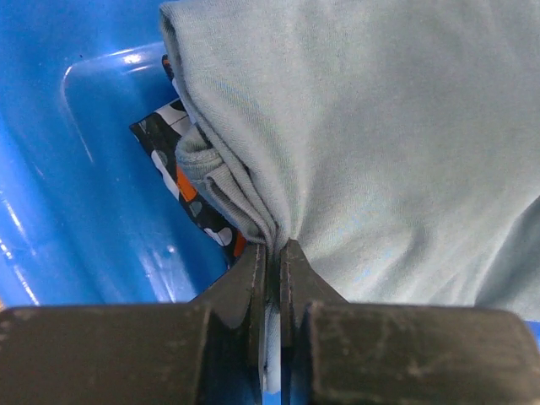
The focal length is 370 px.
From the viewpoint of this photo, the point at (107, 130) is 7.9 inches away.
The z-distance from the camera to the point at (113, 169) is 8.0 inches.
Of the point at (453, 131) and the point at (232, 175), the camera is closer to the point at (232, 175).
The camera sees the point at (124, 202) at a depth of 8.2 inches.
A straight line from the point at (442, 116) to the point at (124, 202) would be 7.8 inches long.
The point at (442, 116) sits 8.8 inches from the camera.
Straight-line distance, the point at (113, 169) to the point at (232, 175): 3.6 inches.
